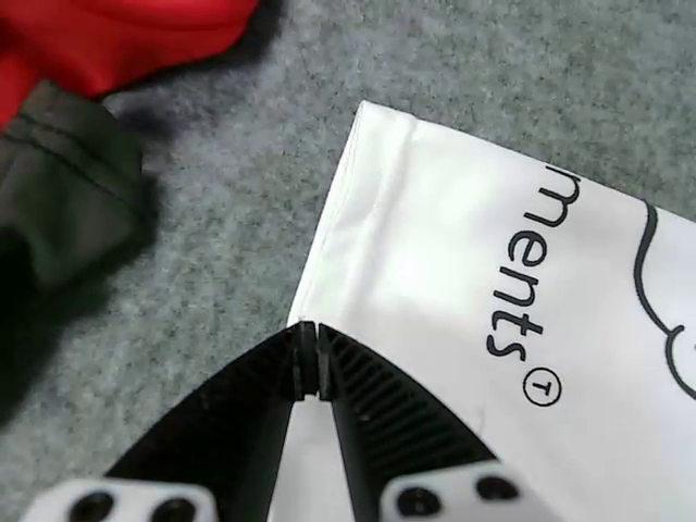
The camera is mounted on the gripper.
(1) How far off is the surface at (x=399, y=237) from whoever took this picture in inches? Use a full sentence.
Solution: The surface at (x=399, y=237) appears at a camera distance of 6.0 in.
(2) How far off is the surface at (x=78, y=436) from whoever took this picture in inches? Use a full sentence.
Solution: The surface at (x=78, y=436) appears at a camera distance of 5.9 in.
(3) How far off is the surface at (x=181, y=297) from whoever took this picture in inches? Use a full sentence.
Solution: The surface at (x=181, y=297) appears at a camera distance of 6.1 in.
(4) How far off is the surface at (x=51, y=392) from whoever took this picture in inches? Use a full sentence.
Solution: The surface at (x=51, y=392) appears at a camera distance of 5.9 in.
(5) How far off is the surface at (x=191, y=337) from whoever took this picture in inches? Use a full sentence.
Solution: The surface at (x=191, y=337) appears at a camera distance of 6.1 in.
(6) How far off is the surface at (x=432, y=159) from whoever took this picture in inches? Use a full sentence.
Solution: The surface at (x=432, y=159) appears at a camera distance of 6.1 in.
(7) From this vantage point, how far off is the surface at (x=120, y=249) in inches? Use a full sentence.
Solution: The depth of the surface at (x=120, y=249) is 6.1 in.
